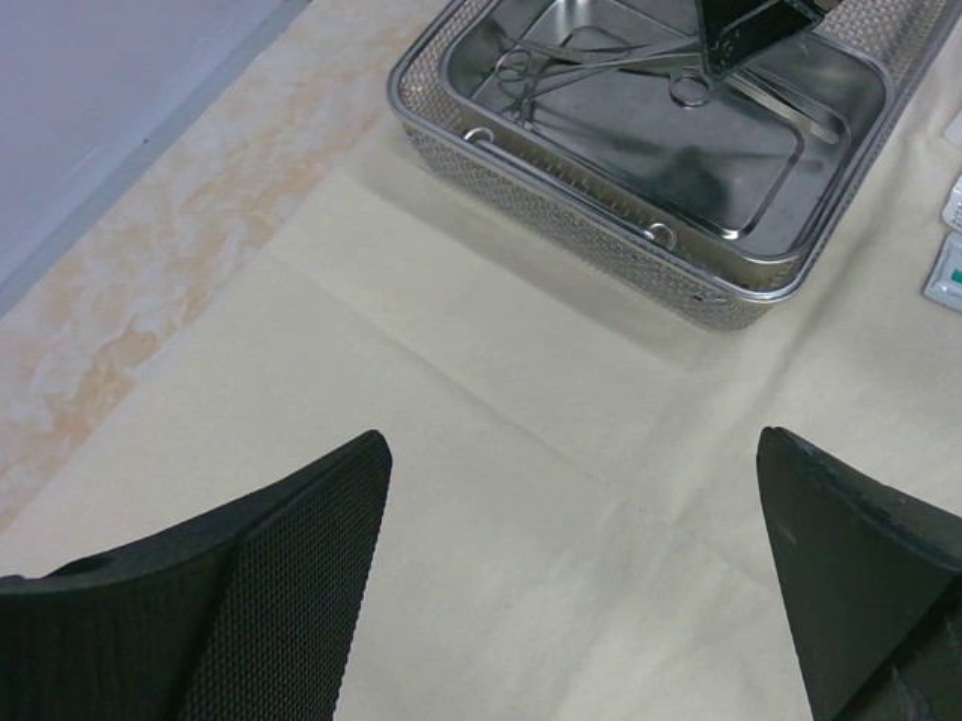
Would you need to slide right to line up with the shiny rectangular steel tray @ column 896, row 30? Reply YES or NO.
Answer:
YES
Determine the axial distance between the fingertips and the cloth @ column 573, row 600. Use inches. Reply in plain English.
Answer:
The approach depth from the fingertips to the cloth @ column 573, row 600 is about 1.6 in.
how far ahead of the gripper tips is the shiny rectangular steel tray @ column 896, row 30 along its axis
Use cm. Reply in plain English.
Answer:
Projected onto the approach axis, the distance from the fingertips to the shiny rectangular steel tray @ column 896, row 30 comes to 38.1 cm.
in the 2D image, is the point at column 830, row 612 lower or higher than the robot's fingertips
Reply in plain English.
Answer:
The point at column 830, row 612 is lower in the 2D image.
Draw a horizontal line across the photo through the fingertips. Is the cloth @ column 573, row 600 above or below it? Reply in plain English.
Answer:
The cloth @ column 573, row 600 appears below the fingertips in the photo.
